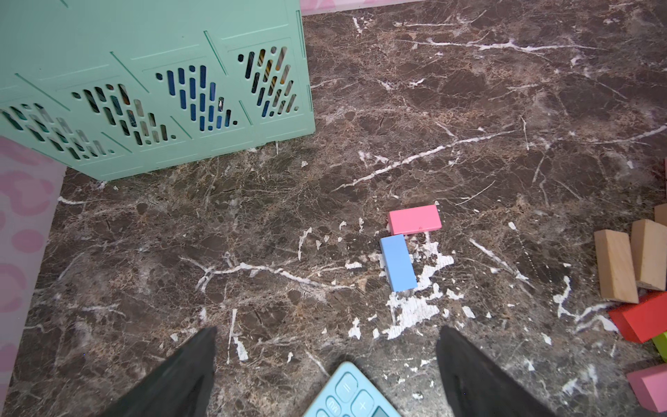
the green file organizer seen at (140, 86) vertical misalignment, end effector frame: up by 9 cm
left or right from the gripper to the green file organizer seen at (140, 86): left
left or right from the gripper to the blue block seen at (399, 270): right
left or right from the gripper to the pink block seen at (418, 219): right
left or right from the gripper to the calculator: right
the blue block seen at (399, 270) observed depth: 27 cm
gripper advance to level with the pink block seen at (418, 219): 19 cm
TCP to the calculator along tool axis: 7 cm
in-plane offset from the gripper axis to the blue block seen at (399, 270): right by 9 cm, down by 10 cm
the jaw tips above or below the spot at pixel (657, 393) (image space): above
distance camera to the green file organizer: 23 cm
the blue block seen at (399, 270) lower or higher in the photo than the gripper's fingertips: higher
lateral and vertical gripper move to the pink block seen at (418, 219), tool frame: right by 11 cm, down by 6 cm
